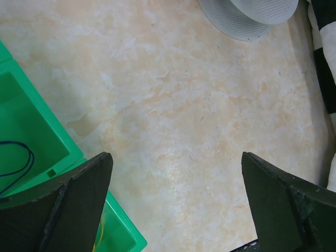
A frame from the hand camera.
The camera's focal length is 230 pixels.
In the left-right direction, how far is the bin at (121, 229) from the fingers? I need it in millimeters. Left 65 millimeters
